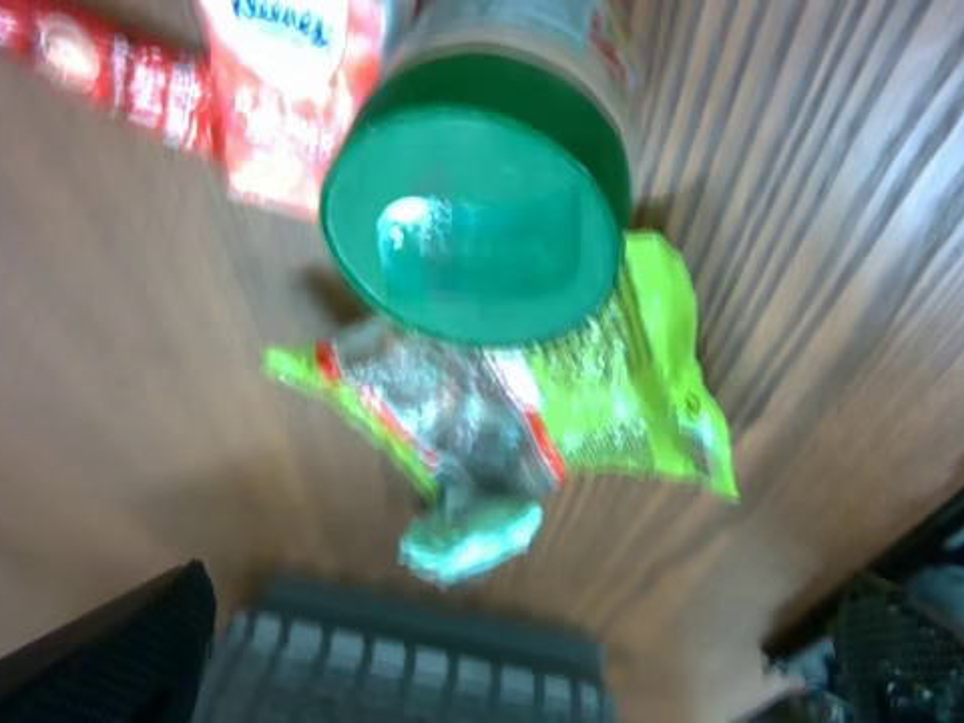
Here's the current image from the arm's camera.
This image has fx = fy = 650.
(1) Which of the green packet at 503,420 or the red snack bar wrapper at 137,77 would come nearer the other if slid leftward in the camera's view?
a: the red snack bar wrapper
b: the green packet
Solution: b: the green packet
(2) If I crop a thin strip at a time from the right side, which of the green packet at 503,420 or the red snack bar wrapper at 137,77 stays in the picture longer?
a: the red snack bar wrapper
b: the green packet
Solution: a: the red snack bar wrapper
